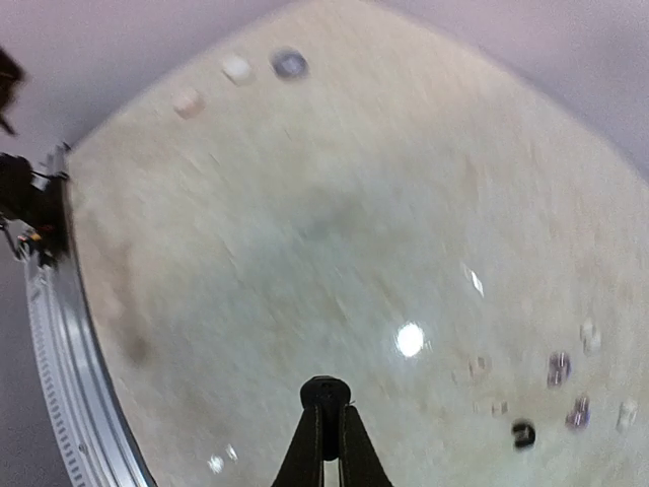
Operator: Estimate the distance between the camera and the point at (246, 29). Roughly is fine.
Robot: 62 centimetres.
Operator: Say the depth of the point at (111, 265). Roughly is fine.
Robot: 41 centimetres.
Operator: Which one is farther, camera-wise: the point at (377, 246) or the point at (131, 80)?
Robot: The point at (131, 80).
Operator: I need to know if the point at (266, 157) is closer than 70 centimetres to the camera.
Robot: Yes.
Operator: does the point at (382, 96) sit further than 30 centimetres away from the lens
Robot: Yes.
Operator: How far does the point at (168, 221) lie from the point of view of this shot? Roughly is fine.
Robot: 42 centimetres.
